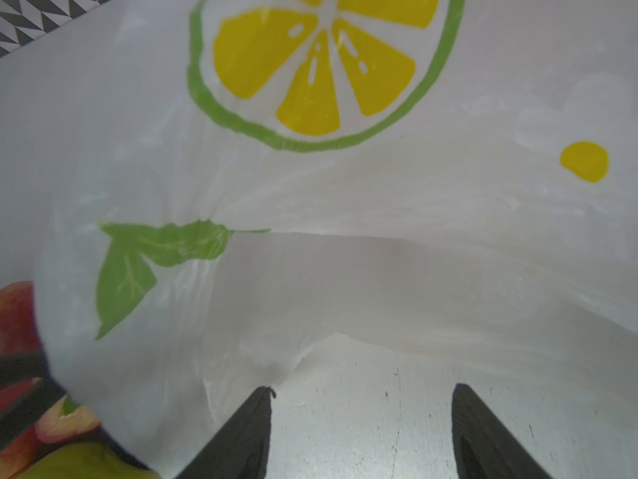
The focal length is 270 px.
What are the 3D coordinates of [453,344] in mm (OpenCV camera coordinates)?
(84, 61, 157)

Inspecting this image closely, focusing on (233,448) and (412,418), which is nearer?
(233,448)

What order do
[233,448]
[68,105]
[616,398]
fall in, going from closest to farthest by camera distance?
[233,448] → [616,398] → [68,105]

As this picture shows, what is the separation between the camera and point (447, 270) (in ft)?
0.55

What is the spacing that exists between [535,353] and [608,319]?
0.04 meters

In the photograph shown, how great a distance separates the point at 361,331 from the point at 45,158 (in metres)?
0.39

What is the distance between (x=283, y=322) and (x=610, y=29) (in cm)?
28.6

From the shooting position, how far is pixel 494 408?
14.3 cm

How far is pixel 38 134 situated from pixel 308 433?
1.400 feet

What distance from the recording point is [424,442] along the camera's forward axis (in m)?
0.15

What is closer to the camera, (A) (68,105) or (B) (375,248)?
(B) (375,248)

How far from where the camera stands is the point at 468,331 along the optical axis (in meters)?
0.15

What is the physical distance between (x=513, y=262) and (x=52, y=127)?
47.8cm

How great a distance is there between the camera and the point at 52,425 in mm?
191

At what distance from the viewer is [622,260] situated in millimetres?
134

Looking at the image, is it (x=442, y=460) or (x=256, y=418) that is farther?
(x=442, y=460)

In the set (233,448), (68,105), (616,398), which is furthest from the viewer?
(68,105)

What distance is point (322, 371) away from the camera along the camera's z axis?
0.18 m

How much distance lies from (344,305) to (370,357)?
36 mm

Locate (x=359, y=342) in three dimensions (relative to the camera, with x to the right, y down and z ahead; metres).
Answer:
(0.028, 0.066, 0.177)

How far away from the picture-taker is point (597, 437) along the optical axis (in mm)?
124

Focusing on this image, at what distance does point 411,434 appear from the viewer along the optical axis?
15.6cm

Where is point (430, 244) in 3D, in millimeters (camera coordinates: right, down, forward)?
(76, 3, 174)
